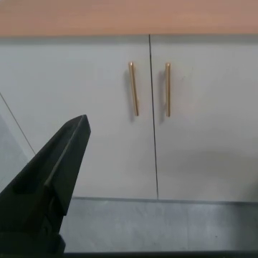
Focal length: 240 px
Of the double cabinet doors located at <145, 143> and the surface at <109, 14>, which sits deeper in the scene?
Answer:
The double cabinet doors located at <145, 143>
Of the surface at <66, 74> and the surface at <134, 211>, which sits deeper in the scene?
Answer:
The surface at <134, 211>
Of the surface at <159, 230> and the surface at <7, 149>, which sits deeper in the scene?
Answer:
The surface at <159, 230>
